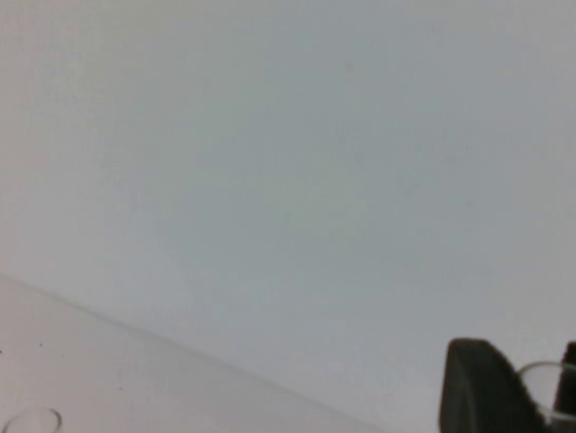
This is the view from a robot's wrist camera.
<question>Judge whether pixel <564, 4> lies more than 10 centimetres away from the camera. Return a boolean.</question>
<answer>True</answer>
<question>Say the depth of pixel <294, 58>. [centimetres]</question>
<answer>Approximately 34.2 centimetres.</answer>
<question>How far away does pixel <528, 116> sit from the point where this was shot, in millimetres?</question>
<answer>It's roughly 300 millimetres from the lens.</answer>
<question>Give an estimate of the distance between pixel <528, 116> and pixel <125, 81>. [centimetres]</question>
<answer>I get 24.2 centimetres.</answer>
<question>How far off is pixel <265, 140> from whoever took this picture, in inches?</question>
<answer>Estimated at 14.5 inches.</answer>
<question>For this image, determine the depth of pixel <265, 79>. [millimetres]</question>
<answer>The camera is 354 millimetres from pixel <265, 79>.</answer>
